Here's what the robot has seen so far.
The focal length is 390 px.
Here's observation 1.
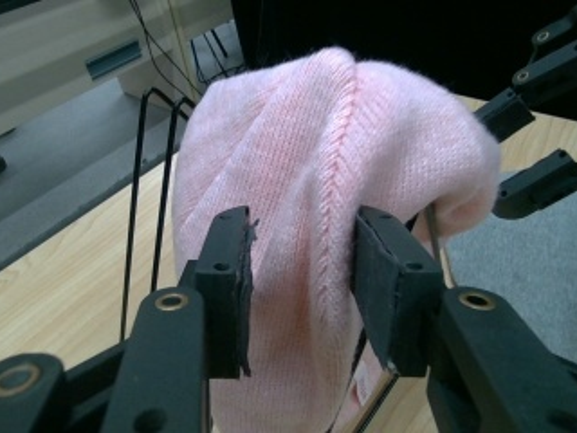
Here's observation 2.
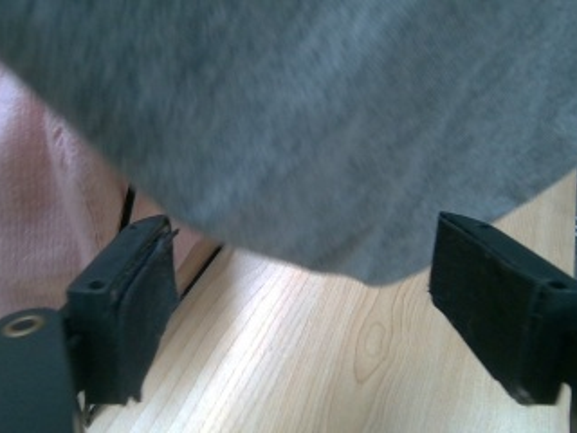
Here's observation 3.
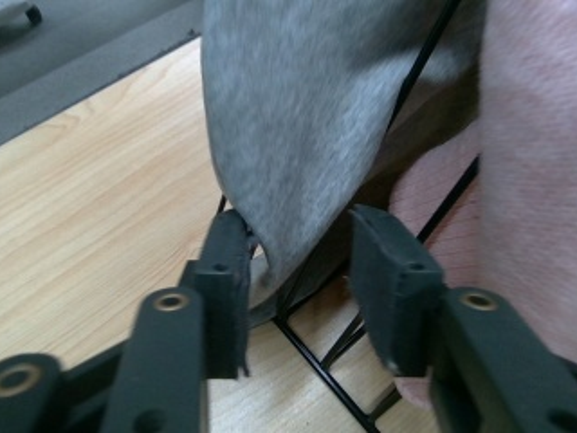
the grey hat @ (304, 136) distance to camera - 12cm.
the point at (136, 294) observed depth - 22cm.
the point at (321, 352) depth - 20cm.
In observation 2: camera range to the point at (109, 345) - 7cm.
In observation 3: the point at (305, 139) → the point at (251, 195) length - 3cm.
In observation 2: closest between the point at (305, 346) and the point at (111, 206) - The point at (111, 206).
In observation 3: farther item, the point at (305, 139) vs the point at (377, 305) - The point at (305, 139).
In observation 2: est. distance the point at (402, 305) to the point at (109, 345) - 26cm.
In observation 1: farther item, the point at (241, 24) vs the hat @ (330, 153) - The point at (241, 24).
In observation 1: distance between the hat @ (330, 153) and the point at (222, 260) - 4cm.
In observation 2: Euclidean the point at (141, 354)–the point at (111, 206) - 7cm.
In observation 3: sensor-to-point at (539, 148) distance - 8cm.
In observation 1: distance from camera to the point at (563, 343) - 27cm.
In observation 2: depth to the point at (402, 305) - 29cm.
